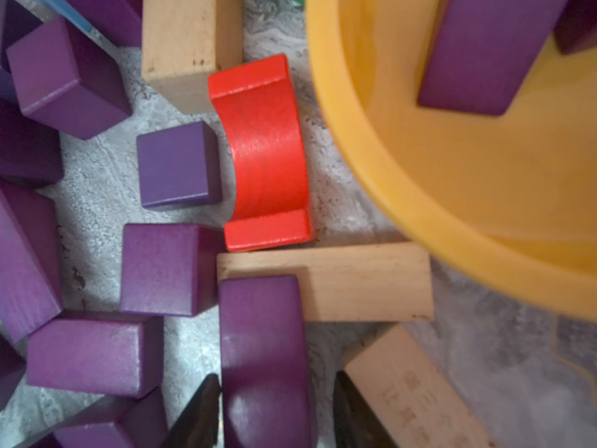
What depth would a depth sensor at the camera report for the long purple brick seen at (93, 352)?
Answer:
11.3 cm
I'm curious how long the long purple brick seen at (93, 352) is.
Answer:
6.0 cm
